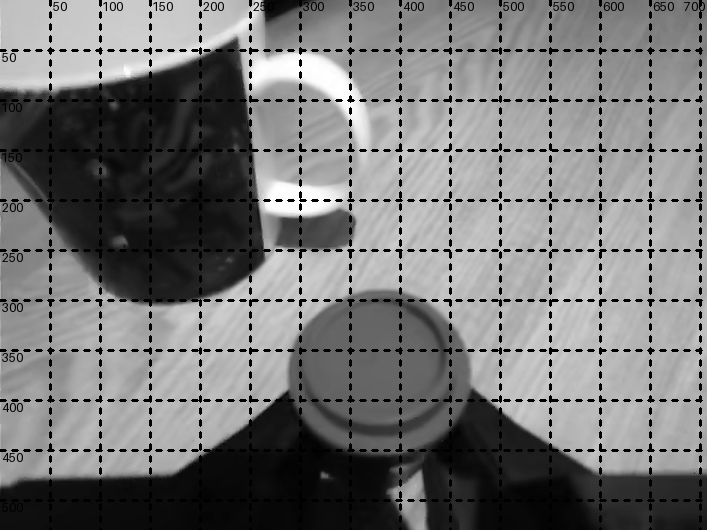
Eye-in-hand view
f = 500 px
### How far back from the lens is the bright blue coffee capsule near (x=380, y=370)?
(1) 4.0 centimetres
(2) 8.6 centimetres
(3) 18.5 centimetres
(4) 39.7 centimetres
2

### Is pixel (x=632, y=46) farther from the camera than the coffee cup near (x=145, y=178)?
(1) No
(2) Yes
2

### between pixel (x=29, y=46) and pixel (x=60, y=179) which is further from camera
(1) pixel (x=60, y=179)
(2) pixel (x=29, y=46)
2

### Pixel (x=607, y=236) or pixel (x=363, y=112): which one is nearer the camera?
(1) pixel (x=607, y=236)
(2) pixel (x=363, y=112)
2

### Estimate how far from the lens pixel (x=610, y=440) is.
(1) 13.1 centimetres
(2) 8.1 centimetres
1

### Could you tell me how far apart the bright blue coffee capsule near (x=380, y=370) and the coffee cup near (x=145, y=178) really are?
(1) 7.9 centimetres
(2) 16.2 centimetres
1

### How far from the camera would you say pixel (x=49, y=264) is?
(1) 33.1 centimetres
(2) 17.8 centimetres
2

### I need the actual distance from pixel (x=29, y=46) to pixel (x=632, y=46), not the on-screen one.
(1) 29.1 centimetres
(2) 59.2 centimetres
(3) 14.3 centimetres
1

